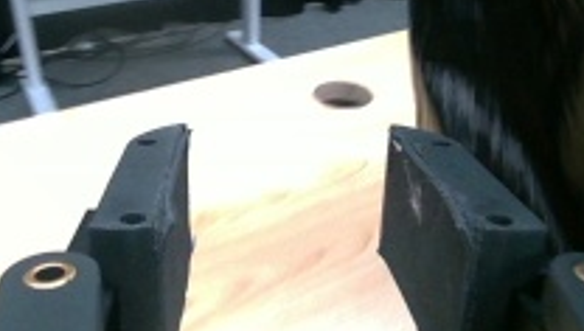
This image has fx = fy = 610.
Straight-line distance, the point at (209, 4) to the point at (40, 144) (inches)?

About 72.4 in

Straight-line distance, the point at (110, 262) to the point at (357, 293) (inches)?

About 10.6 in

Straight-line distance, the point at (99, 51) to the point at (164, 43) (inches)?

About 8.6 in

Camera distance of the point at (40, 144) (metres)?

About 0.431 m

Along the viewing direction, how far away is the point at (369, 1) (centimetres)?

About 247.9 cm

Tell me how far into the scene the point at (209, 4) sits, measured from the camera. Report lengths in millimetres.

About 2175 mm

